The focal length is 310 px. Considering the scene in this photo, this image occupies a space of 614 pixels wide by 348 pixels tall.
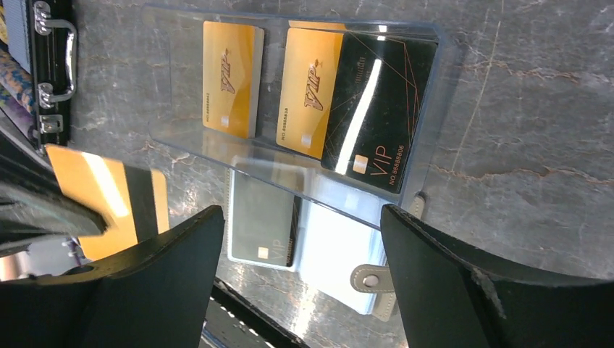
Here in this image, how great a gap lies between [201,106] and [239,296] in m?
0.207

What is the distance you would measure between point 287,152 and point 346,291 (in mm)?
120

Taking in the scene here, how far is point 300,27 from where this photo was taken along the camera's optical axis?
217mm

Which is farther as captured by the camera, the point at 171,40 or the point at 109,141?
the point at 109,141

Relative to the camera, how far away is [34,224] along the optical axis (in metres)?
0.159

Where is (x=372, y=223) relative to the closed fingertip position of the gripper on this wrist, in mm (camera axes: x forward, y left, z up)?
(61, -46, -15)

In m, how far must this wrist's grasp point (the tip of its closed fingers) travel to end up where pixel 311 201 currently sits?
0.086

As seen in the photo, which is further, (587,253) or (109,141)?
(109,141)

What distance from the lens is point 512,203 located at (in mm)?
177

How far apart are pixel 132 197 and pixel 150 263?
3.34 inches

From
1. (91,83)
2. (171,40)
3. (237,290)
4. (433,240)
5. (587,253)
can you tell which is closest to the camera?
(433,240)

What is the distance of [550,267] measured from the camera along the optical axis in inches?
6.87

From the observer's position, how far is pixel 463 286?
74 mm

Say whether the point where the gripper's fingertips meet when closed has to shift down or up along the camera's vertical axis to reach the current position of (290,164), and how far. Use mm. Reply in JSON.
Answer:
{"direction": "up", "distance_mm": 26}

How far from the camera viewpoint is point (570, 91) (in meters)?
0.151

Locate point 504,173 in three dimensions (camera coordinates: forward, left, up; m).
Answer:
(0.175, -0.112, 0.001)

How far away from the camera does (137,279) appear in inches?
2.88

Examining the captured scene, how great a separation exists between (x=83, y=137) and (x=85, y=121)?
0.088 feet

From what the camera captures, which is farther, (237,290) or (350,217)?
(237,290)

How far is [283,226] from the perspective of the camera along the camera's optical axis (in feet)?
0.842

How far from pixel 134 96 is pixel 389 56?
293 mm

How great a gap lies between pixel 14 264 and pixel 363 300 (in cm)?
98.2

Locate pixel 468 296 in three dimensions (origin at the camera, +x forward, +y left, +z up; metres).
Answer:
(0.072, -0.038, -0.028)

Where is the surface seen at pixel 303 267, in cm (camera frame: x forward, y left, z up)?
(26.3, 0.1, -7.7)

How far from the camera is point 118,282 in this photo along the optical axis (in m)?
0.066

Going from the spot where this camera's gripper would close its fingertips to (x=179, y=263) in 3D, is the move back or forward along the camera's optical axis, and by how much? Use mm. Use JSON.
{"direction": "back", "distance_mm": 52}

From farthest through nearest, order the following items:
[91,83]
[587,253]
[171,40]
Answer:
[91,83] → [171,40] → [587,253]
